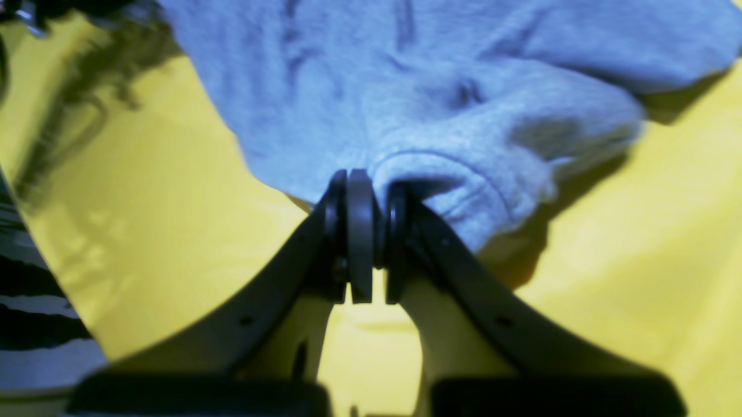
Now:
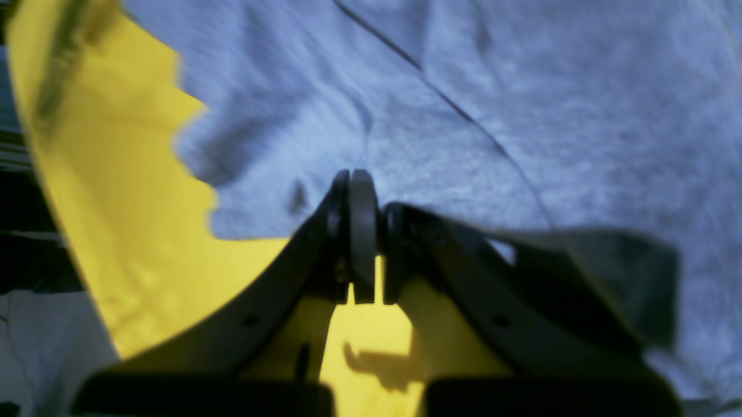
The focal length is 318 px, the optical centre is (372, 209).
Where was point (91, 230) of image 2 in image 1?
[53, 198]
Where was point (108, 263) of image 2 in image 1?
[71, 217]
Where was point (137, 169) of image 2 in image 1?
[101, 138]
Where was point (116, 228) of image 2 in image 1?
[80, 187]
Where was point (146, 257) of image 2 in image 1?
[109, 199]
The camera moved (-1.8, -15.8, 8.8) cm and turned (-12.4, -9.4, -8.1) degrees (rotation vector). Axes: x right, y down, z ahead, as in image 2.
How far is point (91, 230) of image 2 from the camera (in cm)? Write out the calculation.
Same point in image 1: (53, 198)
Lens distortion: small
With the camera's turn undone = (53, 198) rotated by (12.4, 9.4, 8.1) degrees = (142, 96)
Parallax in y = 96 - 230 = -134 px
Pixels from centre = 96 - 209 = -113 px
Depth = (focal length × move down - pixels from centre × move ahead) / parallax = (318 × (-15.8) - (-113) × 8.8) / (-134) = (-5024.4 - (-994.4)) / (-134) = -4030 / (-134) = 30.1 cm
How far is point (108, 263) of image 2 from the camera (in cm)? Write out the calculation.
Same point in image 1: (71, 217)
Lens distortion: small
With the camera's turn undone = (71, 217) rotated by (12.4, 9.4, 8.1) degrees = (156, 116)
Parallax in y = 116 - 263 = -147 px
Pixels from centre = 116 - 209 = -93 px
Depth = (focal length × move down - pixels from centre × move ahead) / parallax = (318 × (-15.8) - (-93) × 8.8) / (-147) = (-5024.4 - (-818.4)) / (-147) = -4206 / (-147) = 28.6 cm
